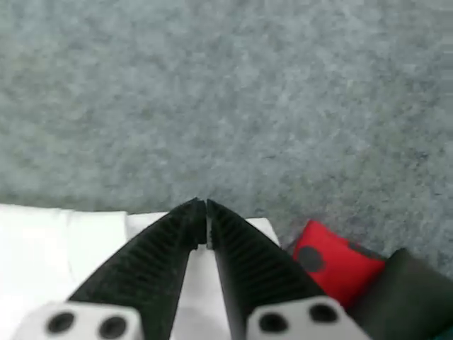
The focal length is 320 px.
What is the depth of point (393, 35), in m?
0.13
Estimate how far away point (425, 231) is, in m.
0.14
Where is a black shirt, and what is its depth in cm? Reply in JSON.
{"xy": [408, 297], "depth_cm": 11.2}
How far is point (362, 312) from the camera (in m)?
0.12
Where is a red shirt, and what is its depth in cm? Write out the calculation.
Location: (328, 258)
Edge pixels: (301, 233), (367, 285)
Size in pixels = √((367 - 301)² + (285 - 233)²) = 84 px
True size ≈ 3.1 cm
Depth = focal length × true size / size in pixels = 320 × 3.1 / 84 = 11.8 cm
